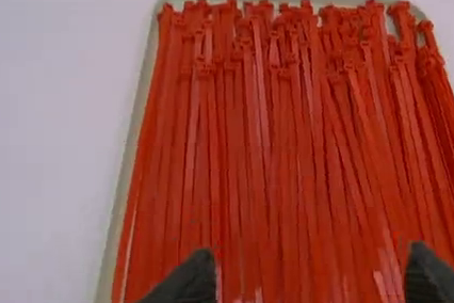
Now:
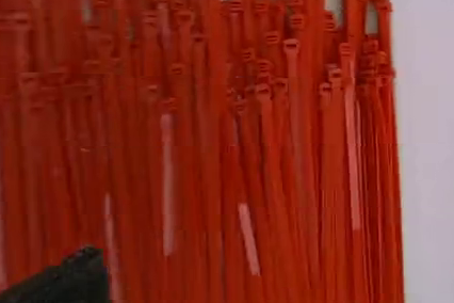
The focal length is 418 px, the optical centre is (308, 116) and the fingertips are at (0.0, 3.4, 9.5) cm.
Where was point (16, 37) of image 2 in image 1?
[194, 40]
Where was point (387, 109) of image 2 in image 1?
[444, 82]
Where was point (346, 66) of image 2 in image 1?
[407, 57]
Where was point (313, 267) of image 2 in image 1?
[403, 184]
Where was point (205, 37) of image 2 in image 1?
[307, 43]
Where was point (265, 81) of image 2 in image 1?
[350, 62]
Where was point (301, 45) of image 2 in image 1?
[372, 44]
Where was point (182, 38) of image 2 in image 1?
[293, 44]
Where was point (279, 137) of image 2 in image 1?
[363, 94]
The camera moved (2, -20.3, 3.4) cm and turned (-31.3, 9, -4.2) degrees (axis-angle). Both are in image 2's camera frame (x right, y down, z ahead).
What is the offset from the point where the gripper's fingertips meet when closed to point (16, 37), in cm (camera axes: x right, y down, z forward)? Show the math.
Match in image 1: (194, 40)
Lens distortion: small
Corrected for the turn = (194, 40) rotated by (31.3, -9, 4.2) degrees = (84, -291)
Parallax in y = -291 - 37 = -328 px
Pixels from centre = -291 - 116 = -407 px
Depth = (focal length * move down - pixels from centre * move ahead) / parallax = (418 * (-20.3) - (-407) * 3.4) / (-328) = (-8485.4 - (-1383.8)) / (-328) = -7101.6 / (-328) = 21.7 cm
Right of the camera ≈ -15.4 cm
Down from the camera ≈ -4.1 cm
From the fingertips = (right, down, depth) - fingertips = (-15.4, -4.1, 21.7) - (0.0, 3.4, 9.5) = (-15.4, -7.5, 12.2) cm
Between the fingers? no
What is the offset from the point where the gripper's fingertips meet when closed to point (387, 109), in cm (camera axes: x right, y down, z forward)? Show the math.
Match in image 1: (444, 82)
Lens distortion: small
Corrected for the turn = (444, 82) rotated by (31.3, -9, 4.2) degrees = (406, -169)
Parallax in y = -169 - 109 = -278 px
Pixels from centre = -169 - 116 = -285 px
Depth = (focal length * move down - pixels from centre * move ahead) / parallax = (418 * (-20.3) - (-285) * 3.4) / (-278) = (-8485.4 - (-969)) / (-278) = -7516.4 / (-278) = 27.0 cm
Right of the camera = (x - centre x) * depth / focal length = (387 - 308) * 27.0 / 418 = 5.1 cm
Down from the camera = (y - centre y) * depth / focal length = (109 - 116) * 27.0 / 418 = -0.5 cm
From the fingertips = (right, down, depth) - fingertips = (5.1, -0.5, 27.0) - (0.0, 3.4, 9.5) = (5.1, -3.9, 17.5) cm
Between the fingers? no
